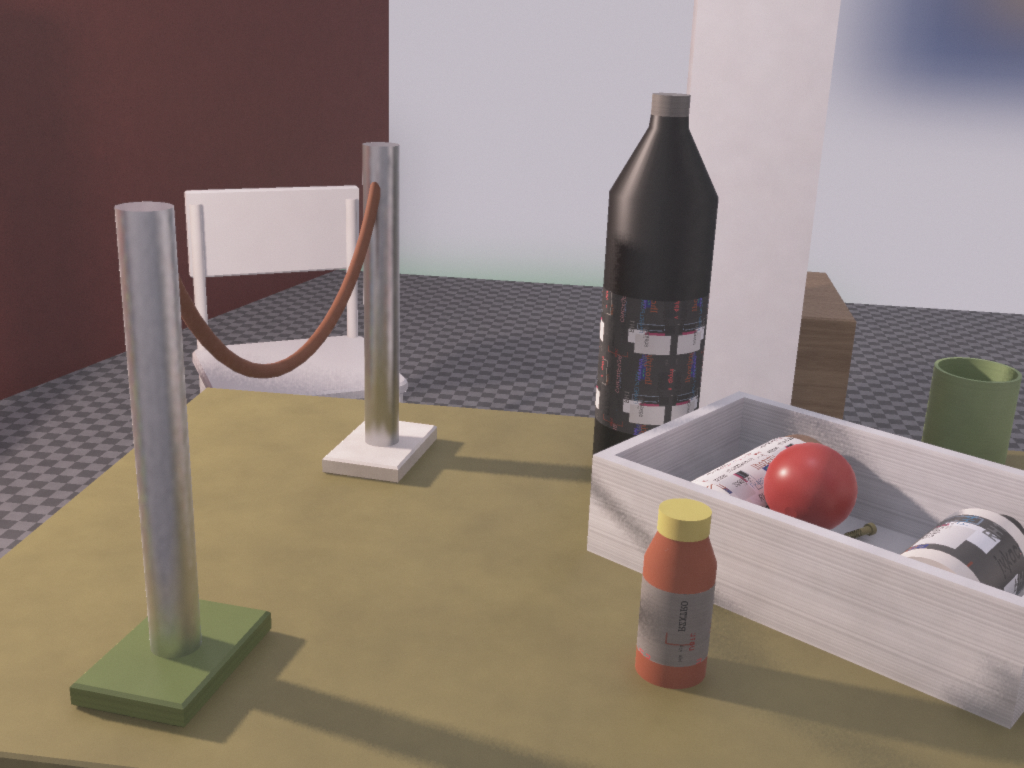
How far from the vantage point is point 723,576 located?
728 millimetres

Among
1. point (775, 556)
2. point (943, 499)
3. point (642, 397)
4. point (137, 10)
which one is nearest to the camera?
point (775, 556)

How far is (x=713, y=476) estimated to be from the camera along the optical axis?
772mm

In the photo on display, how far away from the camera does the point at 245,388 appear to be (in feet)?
8.131

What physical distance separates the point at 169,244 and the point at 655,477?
1.165 ft

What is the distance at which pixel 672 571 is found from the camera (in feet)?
2.040

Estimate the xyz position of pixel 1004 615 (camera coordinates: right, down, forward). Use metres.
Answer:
(0.270, 0.127, 0.607)

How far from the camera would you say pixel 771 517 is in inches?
27.32

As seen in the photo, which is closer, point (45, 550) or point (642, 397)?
point (45, 550)

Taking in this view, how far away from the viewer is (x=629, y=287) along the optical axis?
0.883 m

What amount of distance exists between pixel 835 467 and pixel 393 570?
0.306 meters

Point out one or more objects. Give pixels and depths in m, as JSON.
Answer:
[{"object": "bolt", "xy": [862, 531], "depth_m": 0.829}]

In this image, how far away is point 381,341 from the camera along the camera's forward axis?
0.908m

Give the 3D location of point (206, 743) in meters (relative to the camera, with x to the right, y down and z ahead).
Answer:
(-0.161, 0.189, 0.582)

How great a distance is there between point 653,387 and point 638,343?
3.9cm

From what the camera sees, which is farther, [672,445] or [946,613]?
[672,445]

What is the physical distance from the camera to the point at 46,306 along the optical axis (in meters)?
3.779

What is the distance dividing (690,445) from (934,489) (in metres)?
0.181
